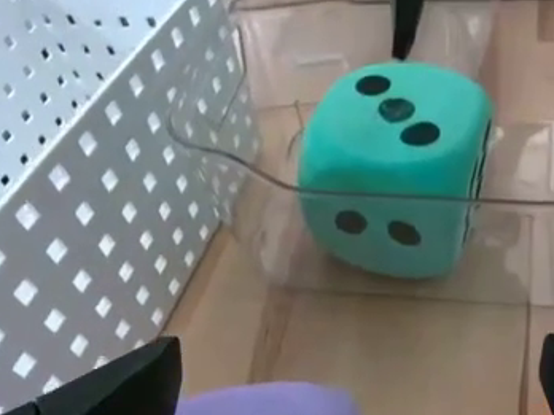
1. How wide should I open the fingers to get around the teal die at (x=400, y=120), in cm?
8.3 centimeters
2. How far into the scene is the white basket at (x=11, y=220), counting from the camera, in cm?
17.9 centimeters
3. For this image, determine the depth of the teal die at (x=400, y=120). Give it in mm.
237 millimeters
